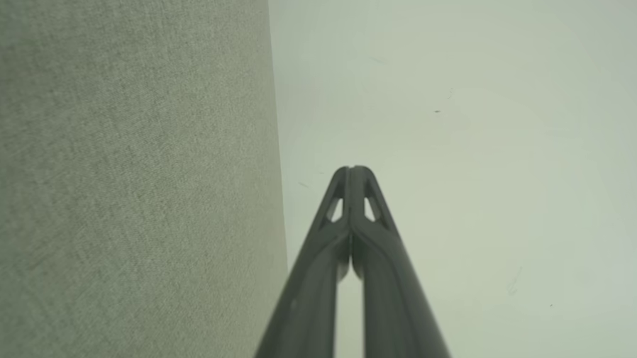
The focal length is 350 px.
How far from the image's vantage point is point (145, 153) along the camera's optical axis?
17.1cm

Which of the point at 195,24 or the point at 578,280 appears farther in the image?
the point at 578,280

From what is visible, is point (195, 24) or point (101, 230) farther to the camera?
point (195, 24)

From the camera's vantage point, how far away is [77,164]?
0.449 feet

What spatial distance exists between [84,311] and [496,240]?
0.639 meters

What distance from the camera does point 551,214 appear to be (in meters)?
0.578

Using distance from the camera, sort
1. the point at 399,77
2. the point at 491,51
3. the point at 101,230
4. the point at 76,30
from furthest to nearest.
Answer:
the point at 399,77, the point at 491,51, the point at 101,230, the point at 76,30

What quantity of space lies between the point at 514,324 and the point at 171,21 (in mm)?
858

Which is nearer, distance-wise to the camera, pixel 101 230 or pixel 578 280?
pixel 101 230

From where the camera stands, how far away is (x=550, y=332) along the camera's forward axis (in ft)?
2.444

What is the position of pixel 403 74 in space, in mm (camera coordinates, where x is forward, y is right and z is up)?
(531, 135, 167)

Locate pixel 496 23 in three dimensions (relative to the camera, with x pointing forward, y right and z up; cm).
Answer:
(45.3, 25.2, 22.2)

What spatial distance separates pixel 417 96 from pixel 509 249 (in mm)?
341

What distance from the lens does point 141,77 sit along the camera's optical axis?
0.519ft

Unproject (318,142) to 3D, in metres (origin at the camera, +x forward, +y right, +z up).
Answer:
(0.629, -0.002, 0.067)

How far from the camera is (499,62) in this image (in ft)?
1.566

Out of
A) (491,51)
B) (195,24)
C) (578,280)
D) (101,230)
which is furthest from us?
(578,280)

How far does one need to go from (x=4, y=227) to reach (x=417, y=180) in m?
0.584

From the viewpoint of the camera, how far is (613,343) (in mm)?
743

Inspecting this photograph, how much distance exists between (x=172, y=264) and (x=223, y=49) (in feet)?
0.449

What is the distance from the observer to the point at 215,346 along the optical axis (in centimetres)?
28.7

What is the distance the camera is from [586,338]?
2.433ft

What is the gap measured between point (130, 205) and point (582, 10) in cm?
55.1
